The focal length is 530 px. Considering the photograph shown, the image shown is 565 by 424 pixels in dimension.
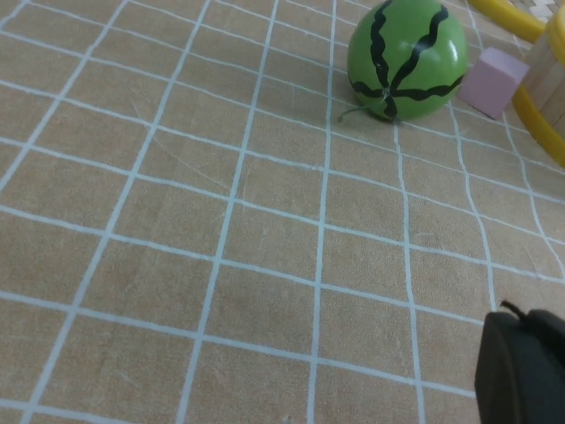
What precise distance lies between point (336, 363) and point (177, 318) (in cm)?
6.9

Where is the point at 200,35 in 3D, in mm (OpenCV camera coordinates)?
(-54, -118, 362)

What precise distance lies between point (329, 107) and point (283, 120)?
41mm

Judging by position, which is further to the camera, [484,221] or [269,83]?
[269,83]

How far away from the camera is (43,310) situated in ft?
0.669

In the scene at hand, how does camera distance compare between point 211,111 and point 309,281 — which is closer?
point 309,281

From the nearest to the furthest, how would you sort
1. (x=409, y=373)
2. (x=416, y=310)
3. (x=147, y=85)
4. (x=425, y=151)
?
1. (x=409, y=373)
2. (x=416, y=310)
3. (x=147, y=85)
4. (x=425, y=151)

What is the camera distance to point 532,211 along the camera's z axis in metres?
0.338

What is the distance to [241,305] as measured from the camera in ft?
0.750

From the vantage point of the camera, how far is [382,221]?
0.949 ft

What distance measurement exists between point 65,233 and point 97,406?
0.077 metres

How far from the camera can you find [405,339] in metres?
0.240

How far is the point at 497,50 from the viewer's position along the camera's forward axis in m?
0.405

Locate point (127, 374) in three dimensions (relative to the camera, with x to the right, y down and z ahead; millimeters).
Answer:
(-56, 59, 196)

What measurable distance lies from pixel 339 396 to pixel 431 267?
96 mm

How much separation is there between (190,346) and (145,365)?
0.018 meters

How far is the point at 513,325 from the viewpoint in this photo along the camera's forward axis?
0.104 metres

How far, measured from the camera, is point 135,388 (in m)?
0.193

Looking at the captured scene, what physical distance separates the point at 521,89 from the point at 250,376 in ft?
1.105

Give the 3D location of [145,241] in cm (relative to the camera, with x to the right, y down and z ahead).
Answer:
(-6.0, 1.3, 23.7)

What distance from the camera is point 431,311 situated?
0.843 ft

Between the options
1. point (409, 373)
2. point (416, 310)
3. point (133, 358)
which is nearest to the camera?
point (133, 358)

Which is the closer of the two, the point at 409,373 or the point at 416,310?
the point at 409,373
